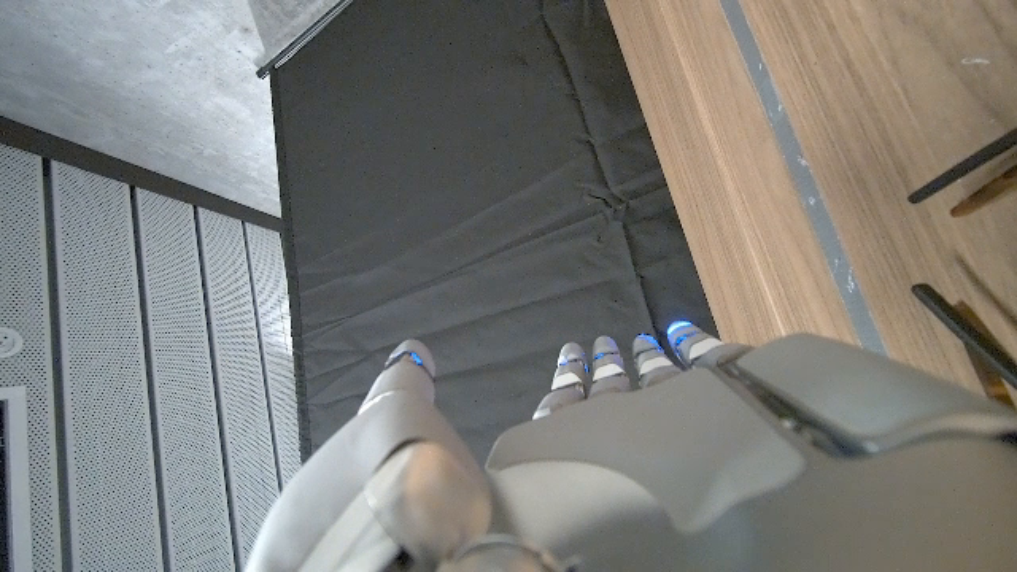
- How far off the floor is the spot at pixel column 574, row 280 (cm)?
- 16.2 cm
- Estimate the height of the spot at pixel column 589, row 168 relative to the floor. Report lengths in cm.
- 8.4 cm
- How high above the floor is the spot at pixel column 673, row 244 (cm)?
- 0.0 cm
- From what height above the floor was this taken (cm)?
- 14.5 cm
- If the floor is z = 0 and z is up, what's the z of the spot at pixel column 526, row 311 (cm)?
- 26.1 cm
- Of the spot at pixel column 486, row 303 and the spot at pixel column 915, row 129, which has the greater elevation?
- the spot at pixel column 486, row 303
